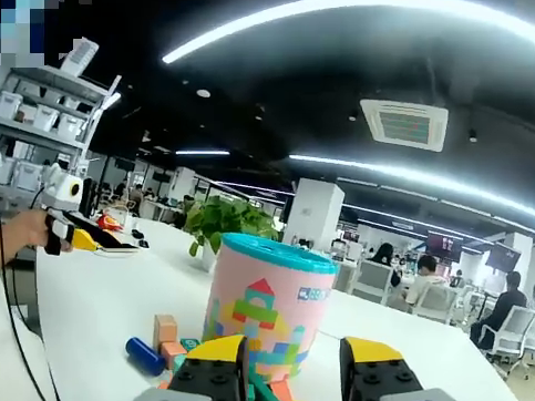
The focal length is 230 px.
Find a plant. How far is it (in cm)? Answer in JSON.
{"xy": [228, 223], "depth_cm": 77.9}
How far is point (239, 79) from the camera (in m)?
2.508
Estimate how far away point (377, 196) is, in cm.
559.2
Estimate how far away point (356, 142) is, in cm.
338.5
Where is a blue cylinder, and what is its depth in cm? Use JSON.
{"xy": [143, 356], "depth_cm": 23.6}
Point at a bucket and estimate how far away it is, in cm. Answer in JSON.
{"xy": [267, 300], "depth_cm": 30.3}
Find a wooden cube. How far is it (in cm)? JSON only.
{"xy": [165, 329], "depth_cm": 28.3}
